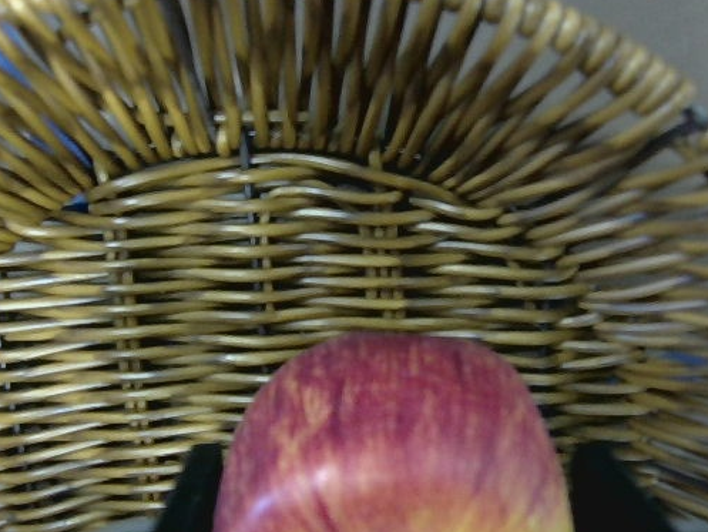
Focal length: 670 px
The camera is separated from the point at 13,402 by 17 centimeters.
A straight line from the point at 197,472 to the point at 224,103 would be 8 centimeters long.
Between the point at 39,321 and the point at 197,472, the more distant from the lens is the point at 39,321.
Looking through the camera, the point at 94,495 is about 18 centimeters away.
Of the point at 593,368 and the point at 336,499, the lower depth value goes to the point at 336,499.
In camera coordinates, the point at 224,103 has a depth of 14 centimeters.
